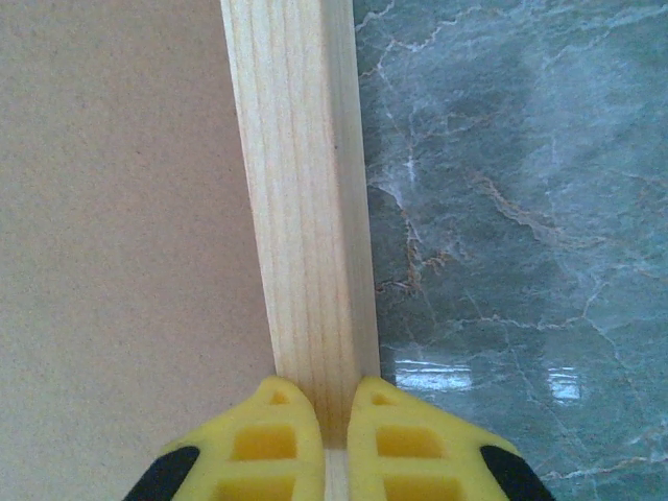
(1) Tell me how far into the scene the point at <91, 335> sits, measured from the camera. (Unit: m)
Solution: The depth is 0.134 m.
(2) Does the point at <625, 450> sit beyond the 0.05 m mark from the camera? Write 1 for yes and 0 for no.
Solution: 1
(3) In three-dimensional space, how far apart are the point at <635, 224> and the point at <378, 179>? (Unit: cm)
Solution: About 5.6 cm.
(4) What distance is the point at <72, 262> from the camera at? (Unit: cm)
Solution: Roughly 12.8 cm from the viewpoint.
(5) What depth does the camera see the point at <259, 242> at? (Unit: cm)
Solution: Depth: 8.6 cm.
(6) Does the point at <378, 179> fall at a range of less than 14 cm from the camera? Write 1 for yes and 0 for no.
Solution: 1
